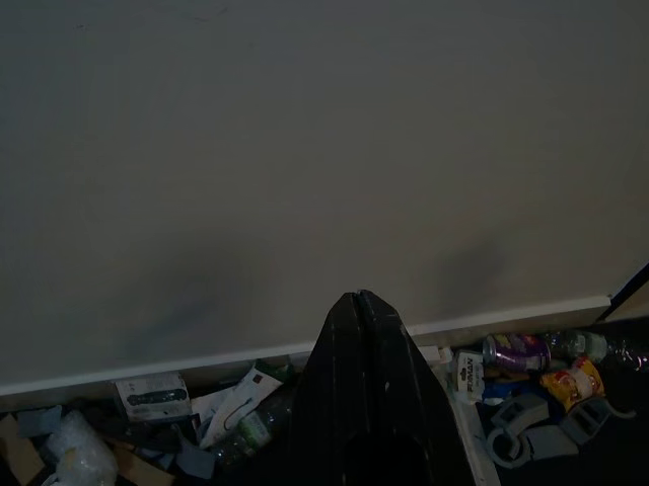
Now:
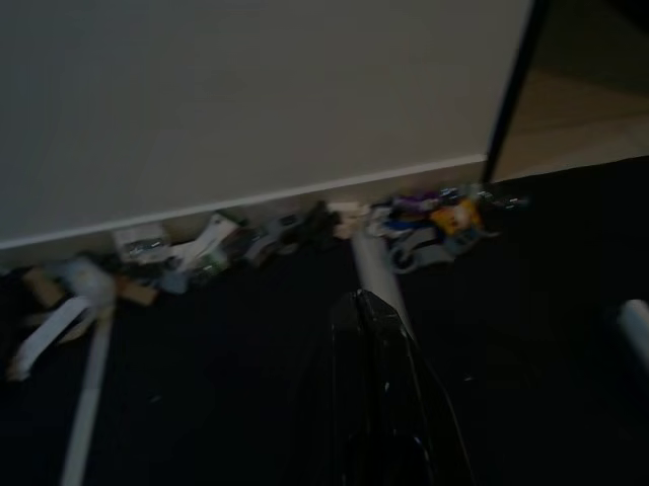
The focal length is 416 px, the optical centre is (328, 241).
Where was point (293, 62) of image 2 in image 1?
[402, 211]
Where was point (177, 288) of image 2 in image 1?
[201, 471]
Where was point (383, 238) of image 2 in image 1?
[476, 405]
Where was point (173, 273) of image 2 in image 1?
[196, 449]
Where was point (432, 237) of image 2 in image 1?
[546, 415]
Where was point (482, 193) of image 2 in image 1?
[608, 350]
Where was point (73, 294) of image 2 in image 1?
[57, 469]
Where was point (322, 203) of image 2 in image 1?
hidden
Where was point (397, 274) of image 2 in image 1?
[499, 467]
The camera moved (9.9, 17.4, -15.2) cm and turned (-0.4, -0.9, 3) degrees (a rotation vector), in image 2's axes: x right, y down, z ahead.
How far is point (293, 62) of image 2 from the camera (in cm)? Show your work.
Match in image 1: (402, 211)
Lens distortion: small
Corrected for the turn = (402, 211) rotated by (0.4, 0.9, -3) degrees = (407, 204)
Parallax in y = 204 - 62 = 142 px
Pixels from centre = 204 - 241 = -37 px
Depth = (focal length · move down - pixels from centre · move ahead) / parallax = (416 · 17.4 - (-37) · (-15.2)) / 142 = (7238.4 - 562.4) / 142 = 6676 / 142 = 47.0 cm
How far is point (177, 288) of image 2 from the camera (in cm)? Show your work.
Match in image 1: (201, 471)
Lens distortion: small
Corrected for the turn = (201, 471) rotated by (0.4, 0.9, -3) degrees = (221, 472)
Parallax in y = 472 - 288 = 184 px
Pixels from centre = 472 - 241 = 231 px
Depth = (focal length · move down - pixels from centre · move ahead) / parallax = (416 · 17.4 - 231 · (-15.2)) / 184 = (7238.4 - (-3511.2)) / 184 = 10749.6 / 184 = 58.4 cm
